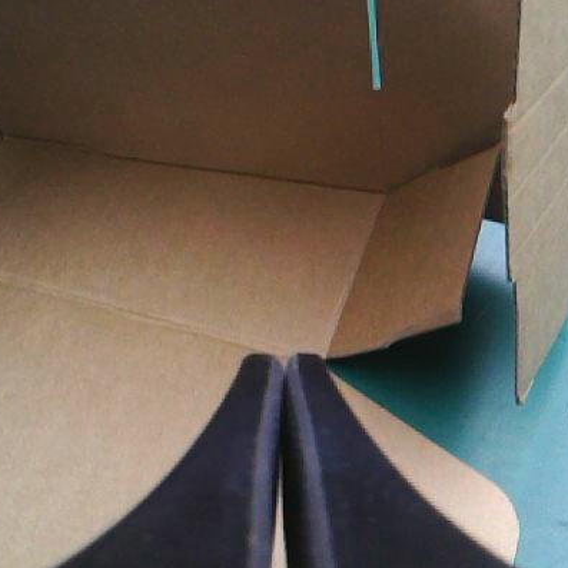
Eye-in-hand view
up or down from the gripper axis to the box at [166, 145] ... Down
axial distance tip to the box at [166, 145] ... 28.6 cm
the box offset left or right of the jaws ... Left 6.3 cm
